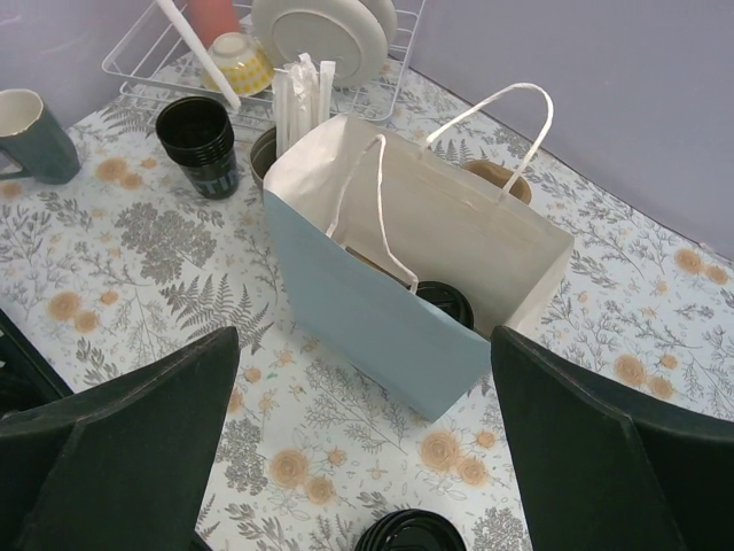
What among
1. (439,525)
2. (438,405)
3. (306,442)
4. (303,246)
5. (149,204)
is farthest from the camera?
(149,204)

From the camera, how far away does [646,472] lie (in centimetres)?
6.6

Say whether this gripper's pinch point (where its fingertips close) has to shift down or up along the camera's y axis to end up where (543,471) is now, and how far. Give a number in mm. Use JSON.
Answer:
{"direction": "down", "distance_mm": 26}

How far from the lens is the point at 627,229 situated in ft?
2.15

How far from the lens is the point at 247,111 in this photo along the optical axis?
728 millimetres

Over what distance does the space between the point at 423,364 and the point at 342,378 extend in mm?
181

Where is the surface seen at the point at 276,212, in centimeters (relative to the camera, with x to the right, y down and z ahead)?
(-7.0, -5.2, 34.9)

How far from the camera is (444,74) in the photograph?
0.77 metres

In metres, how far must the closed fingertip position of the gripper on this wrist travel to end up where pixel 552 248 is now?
0.26

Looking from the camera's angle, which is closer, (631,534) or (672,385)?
(631,534)

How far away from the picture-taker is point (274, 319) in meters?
0.58

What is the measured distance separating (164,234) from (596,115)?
2.081 ft

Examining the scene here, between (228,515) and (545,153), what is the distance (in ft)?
2.19

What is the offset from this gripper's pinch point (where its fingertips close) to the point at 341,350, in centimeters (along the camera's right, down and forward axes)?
(-3.0, 6.3, 38.1)

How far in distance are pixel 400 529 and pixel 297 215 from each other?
0.29 metres

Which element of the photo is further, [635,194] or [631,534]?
[635,194]

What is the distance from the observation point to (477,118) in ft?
2.43

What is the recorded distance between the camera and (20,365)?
0.54 meters

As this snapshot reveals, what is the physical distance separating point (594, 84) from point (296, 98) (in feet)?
1.37

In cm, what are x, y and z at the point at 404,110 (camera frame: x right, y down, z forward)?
(6.1, -28.0, 74.1)

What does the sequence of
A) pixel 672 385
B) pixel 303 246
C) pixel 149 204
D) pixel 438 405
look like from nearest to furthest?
pixel 303 246 < pixel 438 405 < pixel 672 385 < pixel 149 204

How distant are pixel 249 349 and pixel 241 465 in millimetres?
134

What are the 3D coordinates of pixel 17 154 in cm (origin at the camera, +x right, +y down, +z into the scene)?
(-45.5, -16.4, 57.9)

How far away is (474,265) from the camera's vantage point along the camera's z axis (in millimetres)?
436

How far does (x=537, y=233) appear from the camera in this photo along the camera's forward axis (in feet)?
1.15

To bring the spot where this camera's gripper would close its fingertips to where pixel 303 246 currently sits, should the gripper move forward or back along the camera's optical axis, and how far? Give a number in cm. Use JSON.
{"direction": "forward", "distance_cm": 21.3}

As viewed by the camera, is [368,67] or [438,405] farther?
[368,67]
